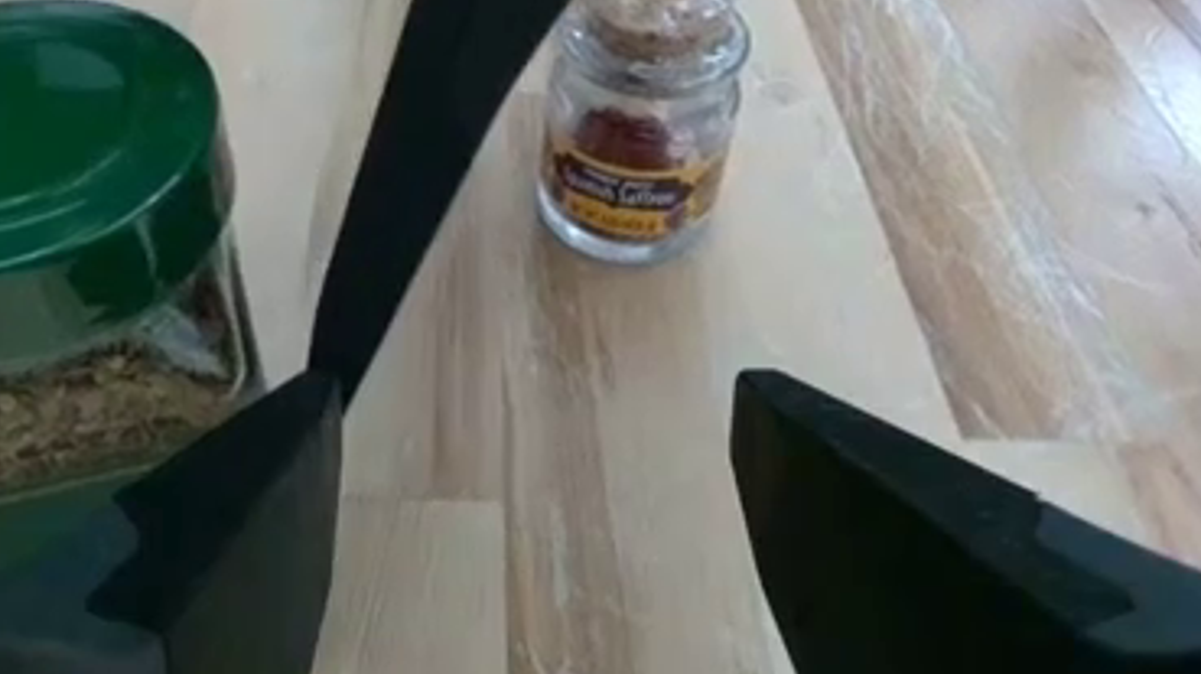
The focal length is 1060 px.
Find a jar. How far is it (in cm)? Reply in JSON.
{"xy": [649, 37], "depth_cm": 20.7}
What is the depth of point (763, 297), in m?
0.235
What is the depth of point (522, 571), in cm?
18.8
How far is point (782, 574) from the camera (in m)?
0.094
